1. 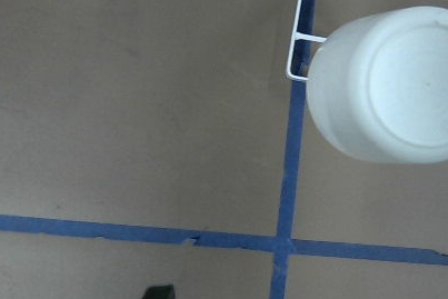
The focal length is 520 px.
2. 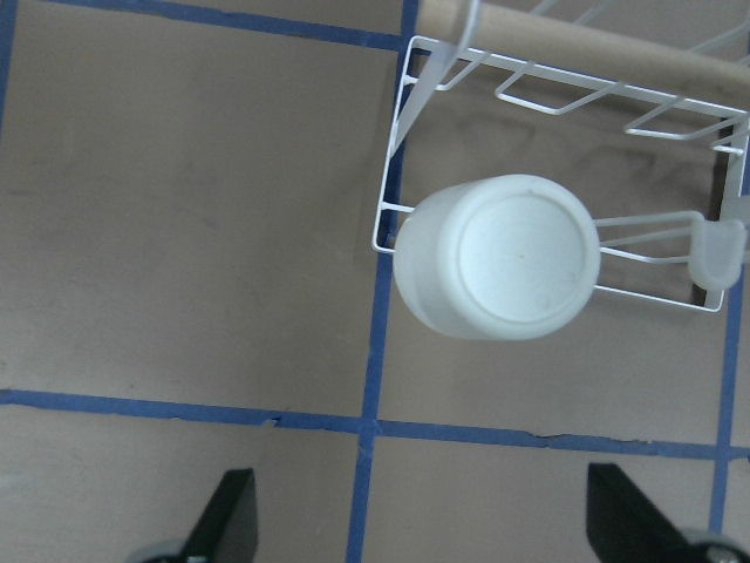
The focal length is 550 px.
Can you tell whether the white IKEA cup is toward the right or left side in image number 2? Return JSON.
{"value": "right"}
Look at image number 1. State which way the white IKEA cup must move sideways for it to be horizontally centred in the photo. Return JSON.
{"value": "left"}
